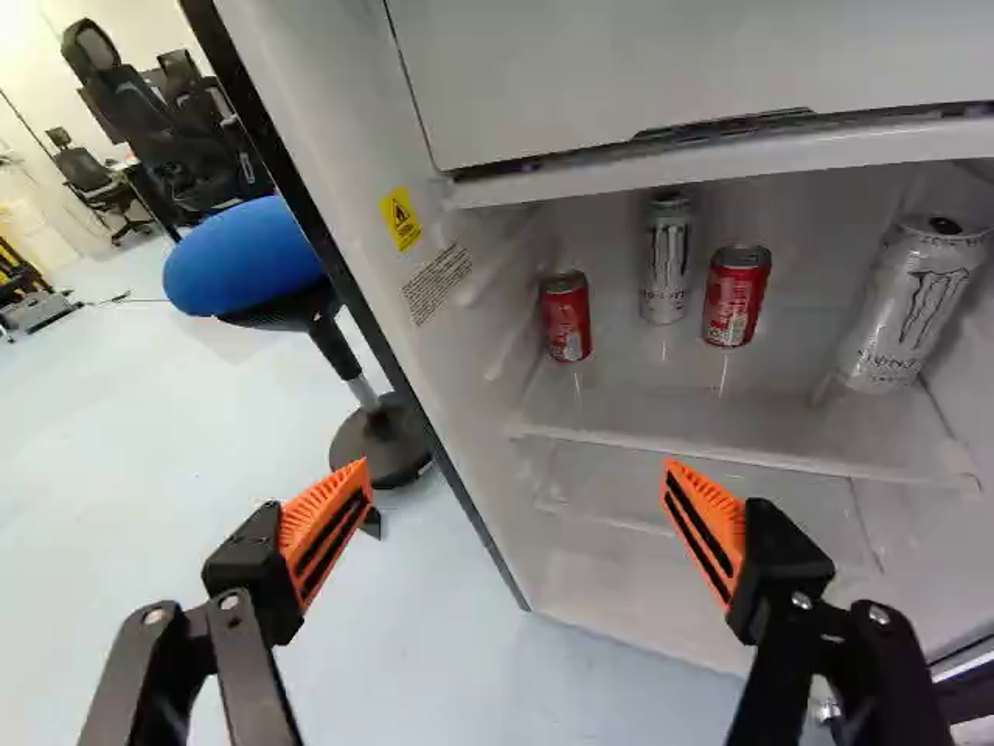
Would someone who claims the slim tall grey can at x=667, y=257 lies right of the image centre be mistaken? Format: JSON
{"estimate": "no"}
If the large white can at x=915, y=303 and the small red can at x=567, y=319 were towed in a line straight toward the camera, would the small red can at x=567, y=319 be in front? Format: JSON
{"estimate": "no"}
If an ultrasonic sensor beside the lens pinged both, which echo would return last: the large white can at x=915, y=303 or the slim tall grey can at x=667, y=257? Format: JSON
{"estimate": "the slim tall grey can"}
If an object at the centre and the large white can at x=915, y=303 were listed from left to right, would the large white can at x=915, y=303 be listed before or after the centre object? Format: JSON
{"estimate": "after"}
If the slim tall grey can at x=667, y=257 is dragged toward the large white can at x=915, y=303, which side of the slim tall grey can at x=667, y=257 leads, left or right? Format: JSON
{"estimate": "right"}
